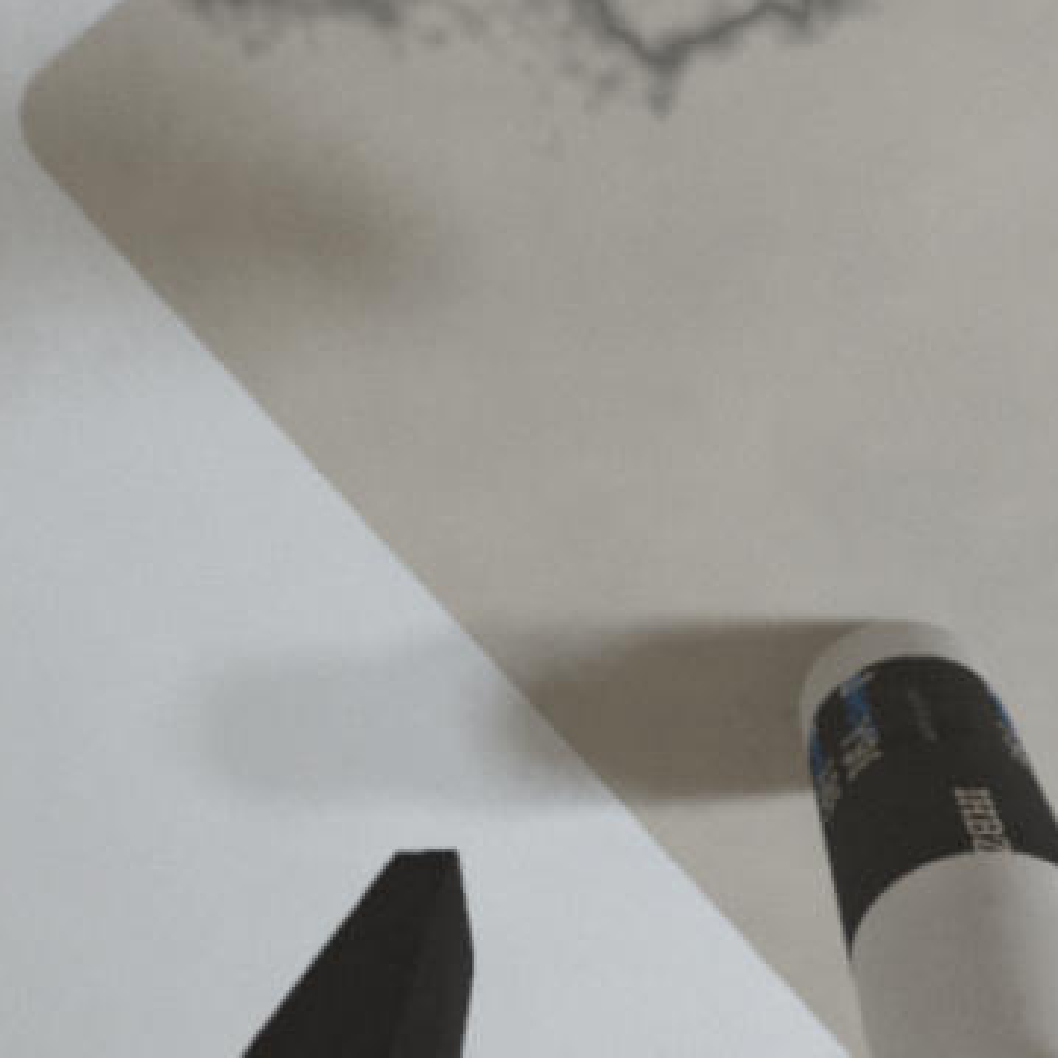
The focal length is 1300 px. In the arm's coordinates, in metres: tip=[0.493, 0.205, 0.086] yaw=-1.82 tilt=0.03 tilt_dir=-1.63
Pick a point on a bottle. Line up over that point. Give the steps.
Bottle: pixel (950, 862)
Going straight down, the gripper lands at: (729, 341)
Gap right in the picture ≈ 0.027 m
Gap up in the picture ≈ -0.066 m
Picture right, in the arm's axes = (cos(yaw), sin(yaw)) = (cos(-1.82), sin(-1.82)) = (-0.247, -0.969)
Picture up, in the arm's axes = (-sin(yaw), cos(yaw)) = (0.969, -0.247)
Move = gap right · picture right + gap up · picture up = 0.027 · (-0.247, -0.969) + (-0.066) · (0.969, -0.247) = (-0.071, -0.010) m
Target = tip + move = (0.493, 0.205) + (-0.071, -0.010) = (0.422, 0.195) m
Distance to move = √((-0.071)² + (-0.010)²) = 0.072 m
Lined up already (within 0.02 m)? 0.072 ≥ 0.02, so no
